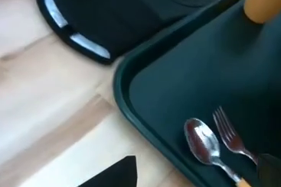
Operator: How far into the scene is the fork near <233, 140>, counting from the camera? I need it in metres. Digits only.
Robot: 0.325
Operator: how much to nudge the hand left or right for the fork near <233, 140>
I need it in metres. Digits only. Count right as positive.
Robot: 0.067
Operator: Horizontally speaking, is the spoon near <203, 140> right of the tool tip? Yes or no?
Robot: yes
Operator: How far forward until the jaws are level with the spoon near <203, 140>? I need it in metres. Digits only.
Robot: 0.173
